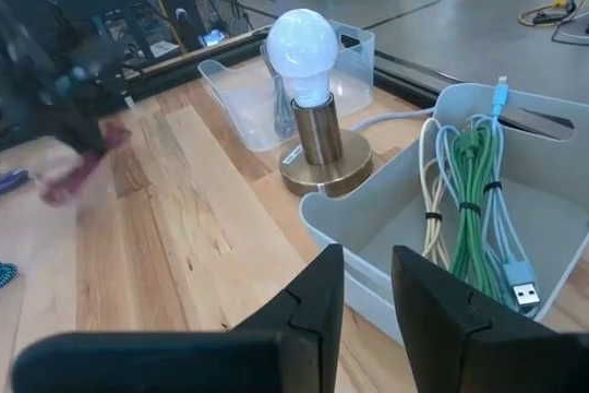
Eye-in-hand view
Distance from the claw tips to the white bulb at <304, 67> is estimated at 214 mm.
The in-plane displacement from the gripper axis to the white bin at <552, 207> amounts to 163 mm to the right and 51 mm down.
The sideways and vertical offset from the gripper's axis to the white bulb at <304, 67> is 34 mm to the left and 53 mm up.
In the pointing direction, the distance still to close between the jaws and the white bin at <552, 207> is 166 mm.
